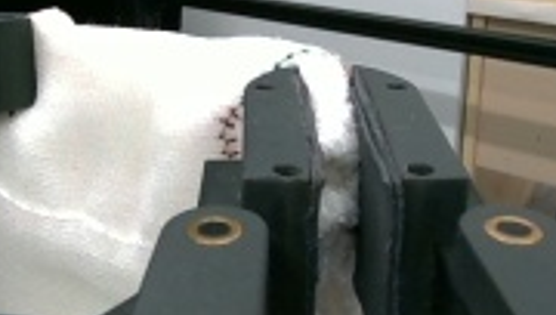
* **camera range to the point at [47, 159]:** 6.8 in.
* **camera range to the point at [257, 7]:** 53.6 in.
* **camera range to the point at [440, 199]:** 3.1 in.
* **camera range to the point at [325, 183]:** 3.8 in.
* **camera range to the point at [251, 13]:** 54.2 in.
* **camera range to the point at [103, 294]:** 6.7 in.
